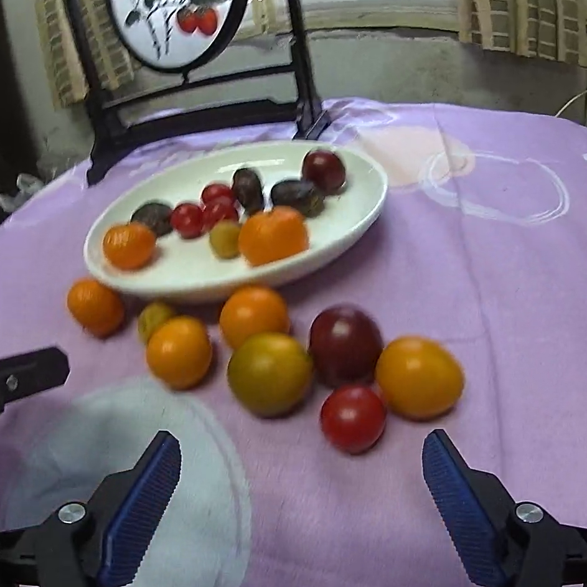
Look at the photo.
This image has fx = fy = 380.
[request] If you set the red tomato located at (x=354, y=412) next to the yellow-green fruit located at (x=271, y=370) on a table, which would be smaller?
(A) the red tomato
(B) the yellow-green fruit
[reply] (A) the red tomato
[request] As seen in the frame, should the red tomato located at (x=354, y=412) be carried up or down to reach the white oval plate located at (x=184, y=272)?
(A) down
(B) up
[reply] (B) up
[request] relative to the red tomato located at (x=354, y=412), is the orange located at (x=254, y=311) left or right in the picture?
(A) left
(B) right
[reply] (A) left
